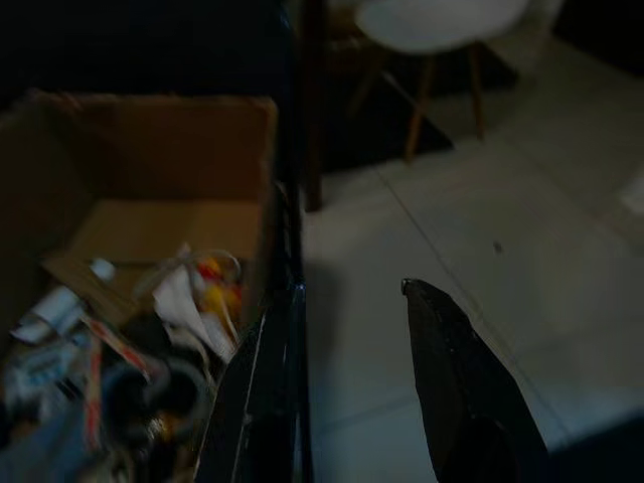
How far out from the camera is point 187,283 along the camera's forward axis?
0.429 m

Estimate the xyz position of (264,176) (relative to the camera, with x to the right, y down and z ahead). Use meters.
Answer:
(-0.062, -0.062, 0.422)

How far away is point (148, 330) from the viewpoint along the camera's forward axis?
410 mm

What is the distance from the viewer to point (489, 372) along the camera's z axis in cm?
7.4

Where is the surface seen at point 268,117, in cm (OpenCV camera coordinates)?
(-7.2, -15.5, 52.6)

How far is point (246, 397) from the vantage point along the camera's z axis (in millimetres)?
69

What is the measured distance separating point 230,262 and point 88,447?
254mm

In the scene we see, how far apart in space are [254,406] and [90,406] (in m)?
0.347

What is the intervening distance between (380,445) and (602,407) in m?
0.458

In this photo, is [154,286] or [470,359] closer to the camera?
[470,359]

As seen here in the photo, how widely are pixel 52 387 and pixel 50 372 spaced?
0.066 meters

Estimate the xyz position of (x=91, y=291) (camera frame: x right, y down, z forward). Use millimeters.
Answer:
(-276, 65, 480)

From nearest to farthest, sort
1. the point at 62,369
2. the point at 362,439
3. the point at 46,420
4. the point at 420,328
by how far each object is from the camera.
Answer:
1. the point at 420,328
2. the point at 46,420
3. the point at 62,369
4. the point at 362,439

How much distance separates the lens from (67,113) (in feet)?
1.706

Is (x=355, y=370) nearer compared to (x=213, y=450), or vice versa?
(x=213, y=450)

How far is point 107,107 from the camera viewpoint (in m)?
0.517

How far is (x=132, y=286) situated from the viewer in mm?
516

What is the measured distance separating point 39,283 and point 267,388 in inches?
22.02

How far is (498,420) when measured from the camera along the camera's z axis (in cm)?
6.5

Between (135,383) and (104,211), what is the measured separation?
0.333 m

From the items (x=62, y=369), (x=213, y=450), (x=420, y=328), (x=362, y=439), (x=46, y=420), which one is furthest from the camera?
(x=362, y=439)

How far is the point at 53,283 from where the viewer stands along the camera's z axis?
20.39 inches

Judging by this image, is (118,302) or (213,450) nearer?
(213,450)
